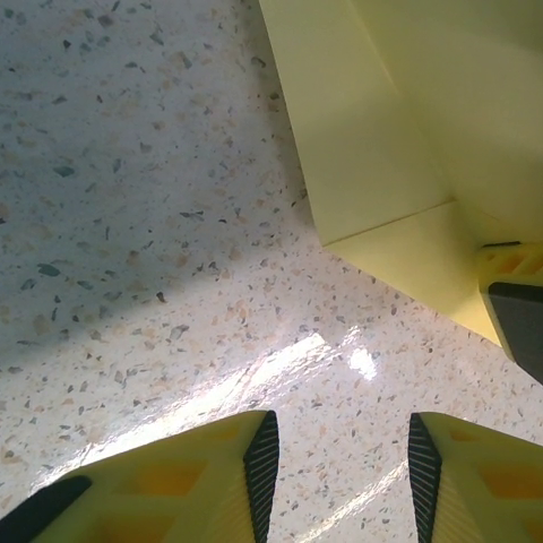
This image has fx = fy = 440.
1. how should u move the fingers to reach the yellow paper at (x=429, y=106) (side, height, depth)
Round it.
Right: 3 cm, then up: 6 cm, then forward: 8 cm.
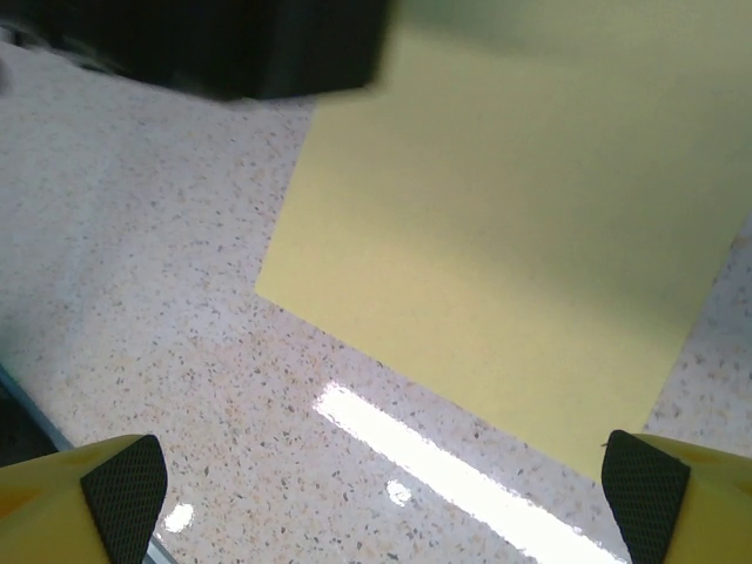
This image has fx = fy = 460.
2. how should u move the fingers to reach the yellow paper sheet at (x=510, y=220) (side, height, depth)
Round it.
Right: 5 cm, then up: 1 cm, then forward: 12 cm.
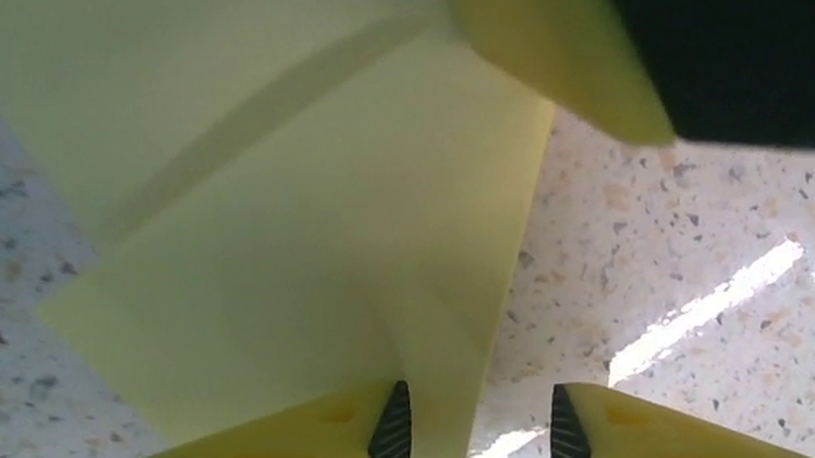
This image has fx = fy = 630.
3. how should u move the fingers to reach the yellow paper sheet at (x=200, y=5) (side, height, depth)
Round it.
Left: 5 cm, then up: 5 cm, then forward: 4 cm.
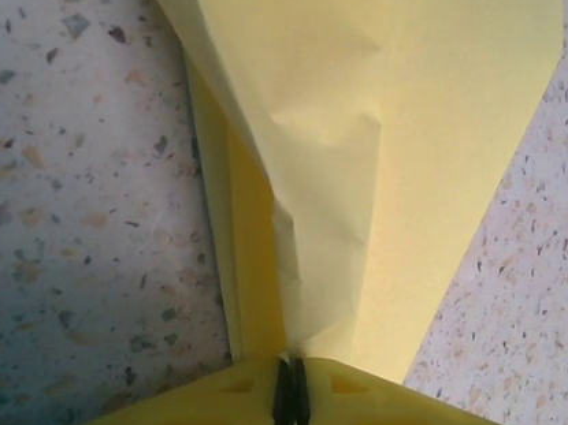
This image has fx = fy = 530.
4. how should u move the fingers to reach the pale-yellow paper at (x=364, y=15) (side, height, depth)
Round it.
Right: 1 cm, then up: 6 cm, then forward: 3 cm.
